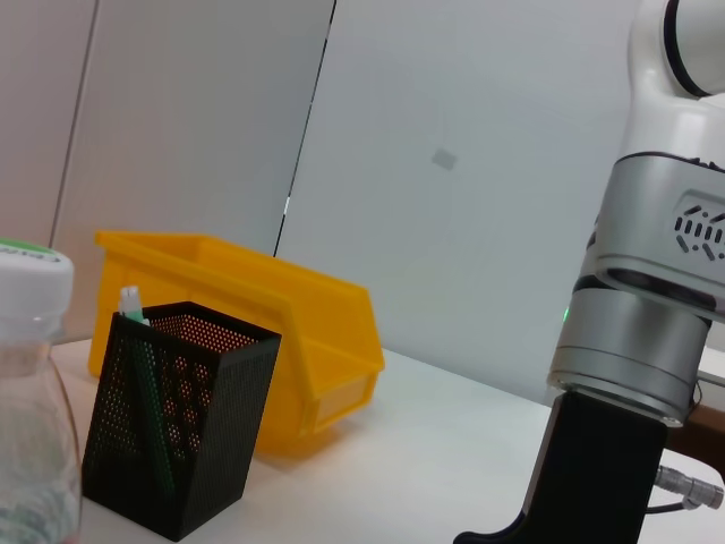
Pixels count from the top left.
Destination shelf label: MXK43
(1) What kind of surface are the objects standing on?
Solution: They are standing on a smooth white surface.
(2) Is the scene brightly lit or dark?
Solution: Bright
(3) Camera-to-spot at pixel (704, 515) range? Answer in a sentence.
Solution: The estimated depth of the spot at pixel (704, 515) from the camera is 61.6 cm.
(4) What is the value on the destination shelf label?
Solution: The destination shelf label is MXK43.
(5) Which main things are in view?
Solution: Yellow bin, black mesh cup, clear bottle, robot arm
